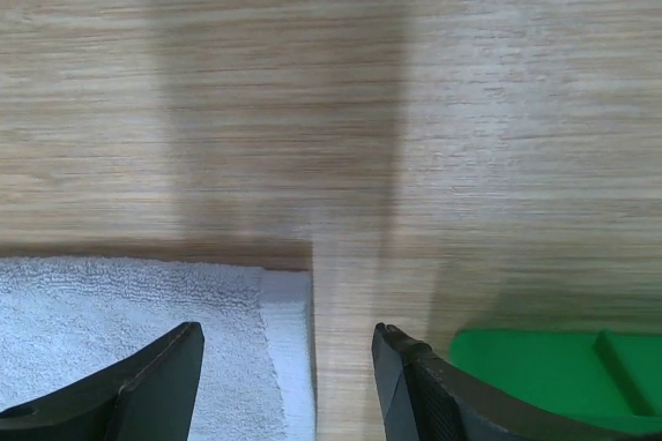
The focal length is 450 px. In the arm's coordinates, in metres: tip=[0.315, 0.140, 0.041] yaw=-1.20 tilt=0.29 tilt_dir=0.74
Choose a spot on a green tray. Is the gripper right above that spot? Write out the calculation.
Green tray: pixel (599, 380)
Going straight down, the gripper lands at: (294, 286)
Gap right in the image: about 0.104 m
Gap up in the image: about -0.012 m
Image right, in the arm's axes = (cos(yaw), sin(yaw)) = (cos(-1.20), sin(-1.20)) = (0.362, -0.932)
Image up, in the arm's axes = (-sin(yaw), cos(yaw)) = (0.932, 0.362)
Move = gap right * image right + gap up * image up = 0.104 * (0.362, -0.932) + (-0.012) * (0.932, 0.362) = (0.026, -0.101) m
New position = tip + move = (0.315, 0.140) + (0.026, -0.101) = (0.341, 0.039) m
Distance to move = sqrt(0.026^2 + (-0.101)^2) = 0.104 m
Lined up (within 0.02 m)? 0.104 >= 0.02, so no
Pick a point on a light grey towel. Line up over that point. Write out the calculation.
Light grey towel: pixel (16, 328)
Going straight down, the gripper lands at: (294, 286)
Gap right in the image: about -0.125 m
Gap up in the image: about -0.034 m
Image right, in the arm's axes = (cos(yaw), sin(yaw)) = (cos(-1.20), sin(-1.20)) = (0.362, -0.932)
Image up, in the arm's axes = (-sin(yaw), cos(yaw)) = (0.932, 0.362)
Move = gap right * image right + gap up * image up = -0.125 * (0.362, -0.932) + (-0.034) * (0.932, 0.362) = (-0.077, 0.104) m
New position = tip + move = (0.315, 0.140) + (-0.077, 0.104) = (0.238, 0.244) m
Distance to move = sqrt((-0.077)^2 + 0.104^2) = 0.129 m
Already lined up (within 0.02 m)? 0.129 >= 0.02, so no
